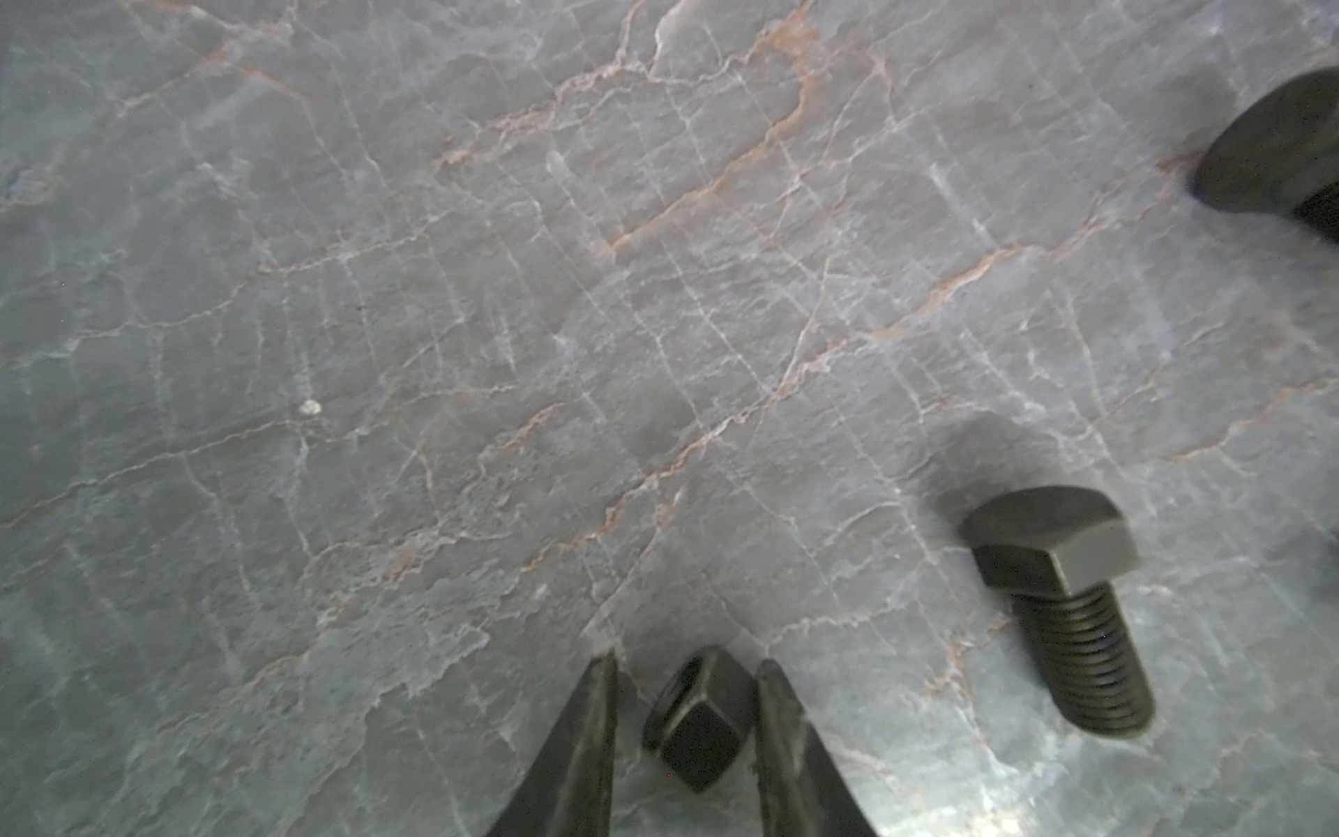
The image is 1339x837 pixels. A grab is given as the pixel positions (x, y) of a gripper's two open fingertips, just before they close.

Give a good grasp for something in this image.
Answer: [[951, 618], [1117, 582]]

